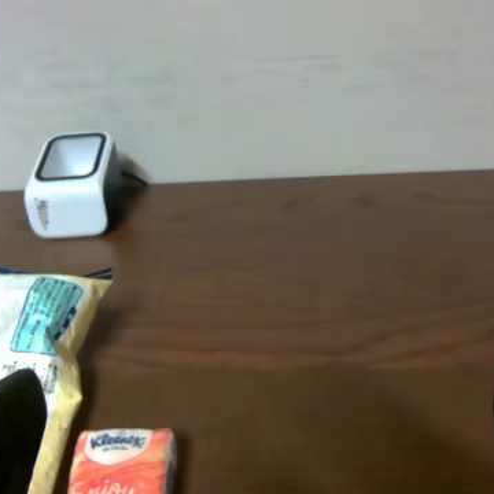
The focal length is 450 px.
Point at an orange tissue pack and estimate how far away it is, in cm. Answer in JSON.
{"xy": [122, 457], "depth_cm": 22.7}
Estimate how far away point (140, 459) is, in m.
0.228
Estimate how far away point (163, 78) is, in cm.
55.0
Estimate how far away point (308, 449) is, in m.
0.263
